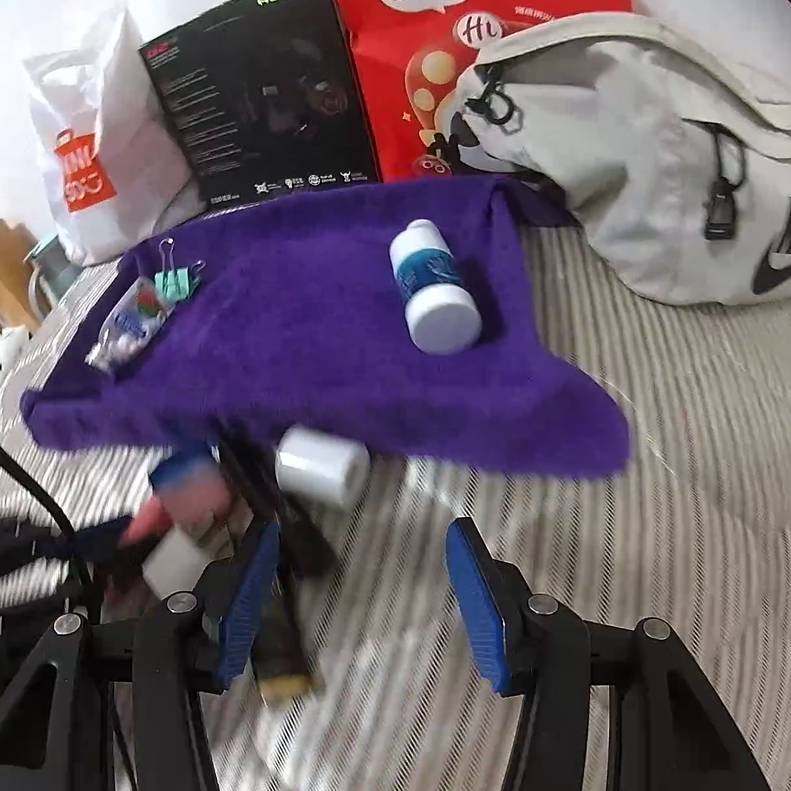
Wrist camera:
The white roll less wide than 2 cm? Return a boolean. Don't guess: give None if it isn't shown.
false
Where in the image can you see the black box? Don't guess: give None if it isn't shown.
[257, 89]
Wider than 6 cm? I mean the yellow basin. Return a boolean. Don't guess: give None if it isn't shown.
None
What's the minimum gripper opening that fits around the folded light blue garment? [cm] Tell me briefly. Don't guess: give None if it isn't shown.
None
